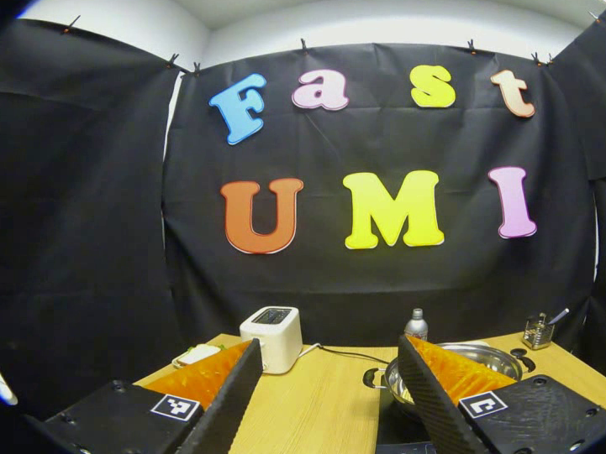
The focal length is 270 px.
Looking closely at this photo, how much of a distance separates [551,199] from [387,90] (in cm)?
85.3

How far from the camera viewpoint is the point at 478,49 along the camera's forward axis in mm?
845

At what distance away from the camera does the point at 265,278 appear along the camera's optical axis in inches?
36.79

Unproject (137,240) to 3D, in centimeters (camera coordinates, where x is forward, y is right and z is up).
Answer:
(88.2, -63.3, -5.7)

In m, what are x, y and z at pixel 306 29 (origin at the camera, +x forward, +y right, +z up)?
(1.180, -0.029, 1.323)

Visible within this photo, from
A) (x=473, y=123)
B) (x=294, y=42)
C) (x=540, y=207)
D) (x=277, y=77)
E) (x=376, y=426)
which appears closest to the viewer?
(x=376, y=426)

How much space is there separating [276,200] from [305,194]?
0.11 meters

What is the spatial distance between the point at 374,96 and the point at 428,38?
63.5 cm

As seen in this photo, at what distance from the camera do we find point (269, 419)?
1.301 ft

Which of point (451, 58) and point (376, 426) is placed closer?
point (376, 426)

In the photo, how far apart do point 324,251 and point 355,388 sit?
0.52 meters

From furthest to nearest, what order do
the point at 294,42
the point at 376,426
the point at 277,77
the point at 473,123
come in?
1. the point at 294,42
2. the point at 277,77
3. the point at 473,123
4. the point at 376,426

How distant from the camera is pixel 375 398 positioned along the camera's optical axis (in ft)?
1.48

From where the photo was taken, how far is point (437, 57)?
0.90 metres

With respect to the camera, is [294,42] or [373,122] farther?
[294,42]

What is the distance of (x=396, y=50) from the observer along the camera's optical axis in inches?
37.40

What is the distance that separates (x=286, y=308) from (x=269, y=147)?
66.9 centimetres

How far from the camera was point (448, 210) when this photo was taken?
0.83 m

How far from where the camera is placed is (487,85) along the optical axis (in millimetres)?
824

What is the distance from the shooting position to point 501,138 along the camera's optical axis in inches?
31.25

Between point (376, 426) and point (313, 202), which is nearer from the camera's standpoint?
point (376, 426)

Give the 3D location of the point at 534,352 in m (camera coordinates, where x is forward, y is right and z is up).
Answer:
(0.423, 0.582, -0.377)

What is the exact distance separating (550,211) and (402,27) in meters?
1.31
